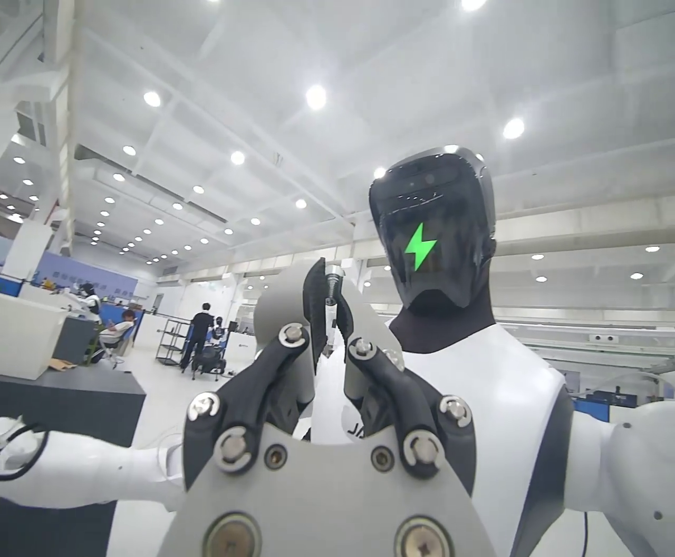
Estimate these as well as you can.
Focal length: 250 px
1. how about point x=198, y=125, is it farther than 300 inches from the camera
no
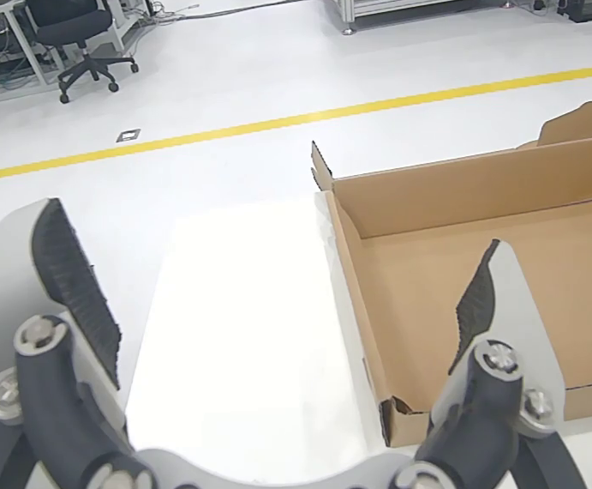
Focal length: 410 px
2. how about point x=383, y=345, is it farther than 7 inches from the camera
yes
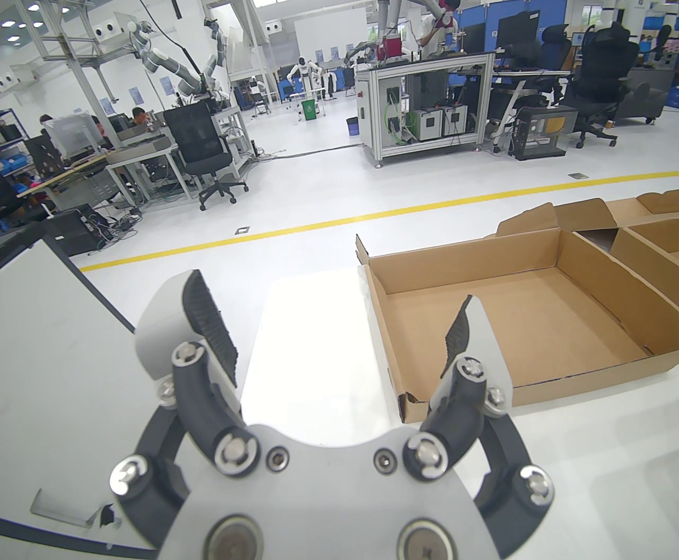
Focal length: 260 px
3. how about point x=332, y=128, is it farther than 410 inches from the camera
no
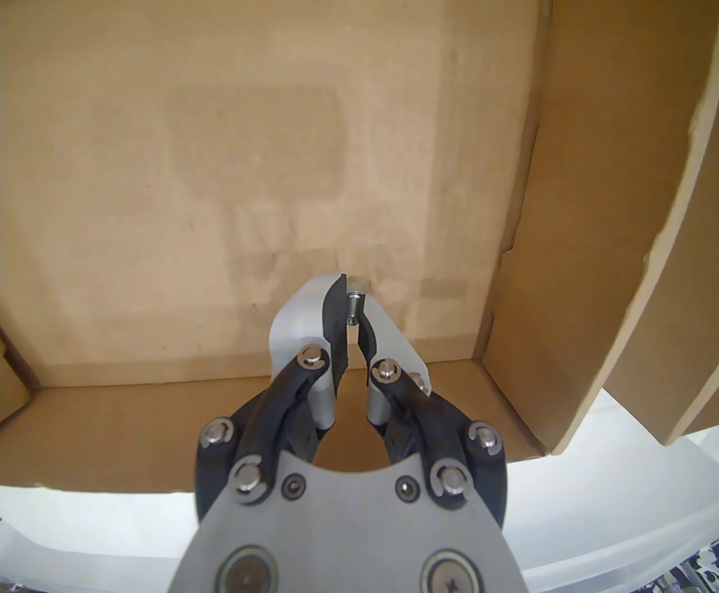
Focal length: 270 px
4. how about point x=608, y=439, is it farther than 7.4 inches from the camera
yes
